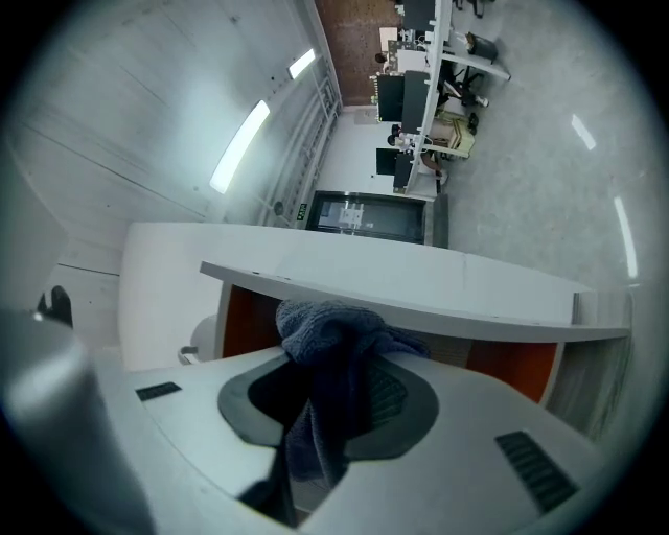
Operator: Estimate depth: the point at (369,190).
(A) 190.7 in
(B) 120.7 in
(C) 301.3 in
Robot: (B)
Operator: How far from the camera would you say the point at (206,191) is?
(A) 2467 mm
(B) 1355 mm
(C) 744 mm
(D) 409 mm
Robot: (B)
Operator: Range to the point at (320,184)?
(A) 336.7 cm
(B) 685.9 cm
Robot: (A)
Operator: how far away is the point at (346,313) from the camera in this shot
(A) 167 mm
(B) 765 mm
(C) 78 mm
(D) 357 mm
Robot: (C)
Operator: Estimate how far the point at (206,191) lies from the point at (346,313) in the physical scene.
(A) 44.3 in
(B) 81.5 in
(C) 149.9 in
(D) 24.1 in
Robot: (B)
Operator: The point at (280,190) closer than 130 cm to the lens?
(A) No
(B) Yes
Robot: (A)
